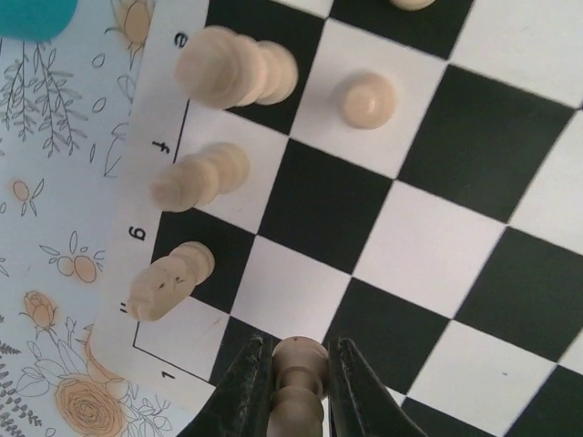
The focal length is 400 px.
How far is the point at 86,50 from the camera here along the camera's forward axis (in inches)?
5.51

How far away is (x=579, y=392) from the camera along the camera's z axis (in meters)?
0.132

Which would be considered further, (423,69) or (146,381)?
(146,381)

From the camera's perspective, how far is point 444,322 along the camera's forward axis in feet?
0.447

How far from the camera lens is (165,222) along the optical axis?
15.1 centimetres

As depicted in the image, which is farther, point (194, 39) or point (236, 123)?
point (236, 123)

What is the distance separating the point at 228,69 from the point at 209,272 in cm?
8.9

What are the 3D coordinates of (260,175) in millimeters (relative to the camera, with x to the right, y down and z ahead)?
(-11, -15, 137)

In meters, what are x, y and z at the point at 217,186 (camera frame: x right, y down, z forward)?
(-0.022, -0.010, 0.117)

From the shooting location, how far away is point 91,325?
0.589ft

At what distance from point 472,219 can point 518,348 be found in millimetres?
49

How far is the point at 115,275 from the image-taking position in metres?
0.166

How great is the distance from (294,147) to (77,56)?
0.087 metres

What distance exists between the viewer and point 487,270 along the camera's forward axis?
0.418 feet

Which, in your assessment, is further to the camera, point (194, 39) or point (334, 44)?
point (334, 44)

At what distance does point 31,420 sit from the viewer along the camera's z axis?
0.211 metres

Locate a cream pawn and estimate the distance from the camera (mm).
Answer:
[298, 365], 89 mm

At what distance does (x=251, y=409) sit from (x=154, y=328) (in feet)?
0.397
